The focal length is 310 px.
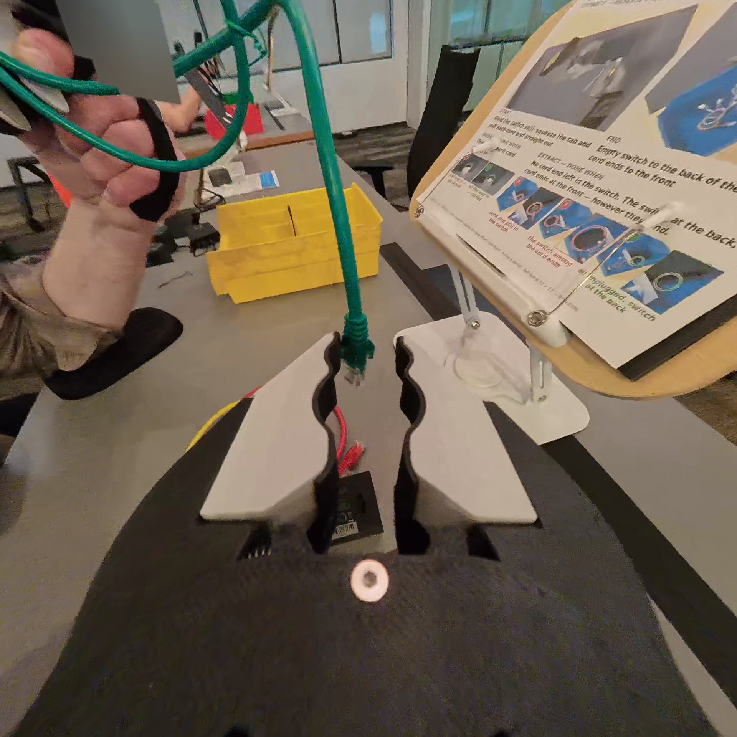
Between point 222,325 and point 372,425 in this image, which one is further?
point 222,325

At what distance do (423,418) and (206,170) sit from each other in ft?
5.631

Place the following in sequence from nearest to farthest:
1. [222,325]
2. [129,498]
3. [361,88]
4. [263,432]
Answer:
[263,432] < [129,498] < [222,325] < [361,88]

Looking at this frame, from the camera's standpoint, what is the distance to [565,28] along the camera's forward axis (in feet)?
0.899

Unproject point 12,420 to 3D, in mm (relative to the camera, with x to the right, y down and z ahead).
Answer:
(-534, 78, 464)

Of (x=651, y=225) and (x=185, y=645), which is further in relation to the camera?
(x=651, y=225)

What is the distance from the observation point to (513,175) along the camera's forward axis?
0.891ft

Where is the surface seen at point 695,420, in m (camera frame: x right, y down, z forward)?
(0.357, 0.056, 0.338)

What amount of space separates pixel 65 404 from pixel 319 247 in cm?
42.1

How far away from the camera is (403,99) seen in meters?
4.471

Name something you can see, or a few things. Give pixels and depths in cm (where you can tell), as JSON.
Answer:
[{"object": "grey table", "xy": [199, 379], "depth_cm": 43.2}, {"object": "red cord", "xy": [343, 430]}, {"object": "document stand", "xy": [518, 382], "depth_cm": 37.9}, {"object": "yellow bin", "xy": [291, 247], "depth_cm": 49.3}, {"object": "black switch", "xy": [357, 506], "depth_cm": 27.2}]

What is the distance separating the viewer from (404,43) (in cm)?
406.8

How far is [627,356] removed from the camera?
17.1cm

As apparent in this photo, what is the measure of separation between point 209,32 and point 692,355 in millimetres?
5429

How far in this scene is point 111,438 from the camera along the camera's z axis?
14.76 inches

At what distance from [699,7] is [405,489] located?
405 millimetres

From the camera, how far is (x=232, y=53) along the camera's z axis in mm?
3651

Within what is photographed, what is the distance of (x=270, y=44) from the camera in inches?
66.98
